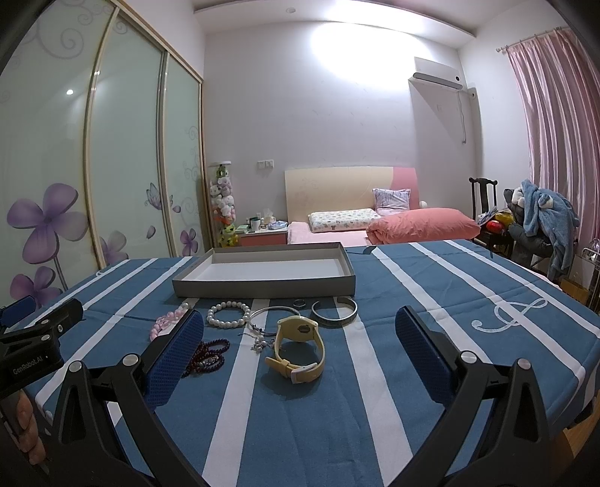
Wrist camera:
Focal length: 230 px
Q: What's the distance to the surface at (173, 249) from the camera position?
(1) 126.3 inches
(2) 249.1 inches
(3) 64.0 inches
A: 3
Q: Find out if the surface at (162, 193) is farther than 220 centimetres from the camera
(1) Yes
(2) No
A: 2
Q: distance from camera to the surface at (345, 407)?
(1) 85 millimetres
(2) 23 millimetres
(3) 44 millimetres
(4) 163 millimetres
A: 4
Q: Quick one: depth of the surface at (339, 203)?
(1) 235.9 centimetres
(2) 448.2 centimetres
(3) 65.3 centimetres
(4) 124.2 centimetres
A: 1
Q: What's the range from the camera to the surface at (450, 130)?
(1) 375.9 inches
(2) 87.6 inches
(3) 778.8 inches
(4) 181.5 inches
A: 2
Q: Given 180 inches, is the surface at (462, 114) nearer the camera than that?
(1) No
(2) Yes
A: 2
